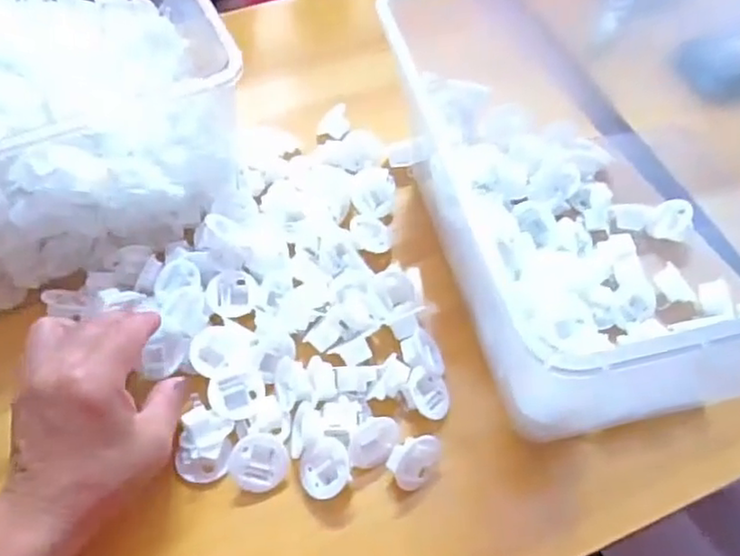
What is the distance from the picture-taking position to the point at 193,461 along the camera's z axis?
0.390 m

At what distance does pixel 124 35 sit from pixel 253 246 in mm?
188

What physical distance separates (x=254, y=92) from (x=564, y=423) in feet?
1.275

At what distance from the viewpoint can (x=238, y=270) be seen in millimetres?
443

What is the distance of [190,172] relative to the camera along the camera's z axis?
465mm

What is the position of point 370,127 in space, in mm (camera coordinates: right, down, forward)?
(0, -128, 566)

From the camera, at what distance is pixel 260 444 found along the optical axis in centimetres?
39.2

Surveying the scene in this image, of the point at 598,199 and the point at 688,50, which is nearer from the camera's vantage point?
the point at 598,199

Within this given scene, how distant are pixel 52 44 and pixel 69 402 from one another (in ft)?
0.869

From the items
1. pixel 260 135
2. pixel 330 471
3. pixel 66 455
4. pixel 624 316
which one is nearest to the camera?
pixel 66 455

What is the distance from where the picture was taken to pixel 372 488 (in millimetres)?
383

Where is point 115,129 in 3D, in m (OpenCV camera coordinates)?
(-0.169, -0.099, 0.441)

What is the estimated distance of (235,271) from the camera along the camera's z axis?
0.443 metres

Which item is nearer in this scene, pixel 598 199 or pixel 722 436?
pixel 722 436

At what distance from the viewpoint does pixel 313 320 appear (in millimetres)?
445

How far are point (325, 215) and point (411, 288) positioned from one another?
0.090 m

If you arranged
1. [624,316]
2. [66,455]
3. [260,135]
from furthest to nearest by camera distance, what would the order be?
1. [260,135]
2. [624,316]
3. [66,455]

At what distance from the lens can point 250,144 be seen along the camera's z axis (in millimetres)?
535

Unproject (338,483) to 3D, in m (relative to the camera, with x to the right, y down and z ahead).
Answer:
(-0.017, 0.115, 0.370)

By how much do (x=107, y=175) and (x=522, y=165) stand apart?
11.12 inches

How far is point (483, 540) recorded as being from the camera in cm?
37.6

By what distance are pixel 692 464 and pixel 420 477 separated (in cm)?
15.9

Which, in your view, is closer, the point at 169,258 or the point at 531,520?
the point at 531,520
